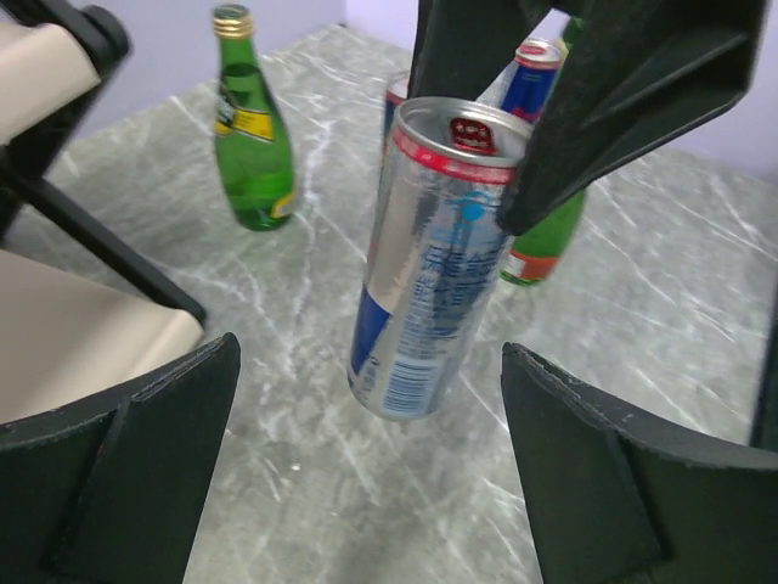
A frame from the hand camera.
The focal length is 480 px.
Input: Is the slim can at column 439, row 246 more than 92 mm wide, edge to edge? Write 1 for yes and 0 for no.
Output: 0
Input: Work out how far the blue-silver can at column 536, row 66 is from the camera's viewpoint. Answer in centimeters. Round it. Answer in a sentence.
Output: The z-distance from the camera to the blue-silver can at column 536, row 66 is 44 cm.
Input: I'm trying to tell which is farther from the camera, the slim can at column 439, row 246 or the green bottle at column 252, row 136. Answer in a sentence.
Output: Comparing the green bottle at column 252, row 136 and the slim can at column 439, row 246, the more distant object is the green bottle.
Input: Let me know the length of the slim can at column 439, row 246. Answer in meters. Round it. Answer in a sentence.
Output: Tip to tip, the slim can at column 439, row 246 measures about 0.13 m.
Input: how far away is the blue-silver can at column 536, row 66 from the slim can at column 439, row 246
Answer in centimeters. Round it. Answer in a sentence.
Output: The distance from the slim can at column 439, row 246 to the blue-silver can at column 536, row 66 is 36 cm.
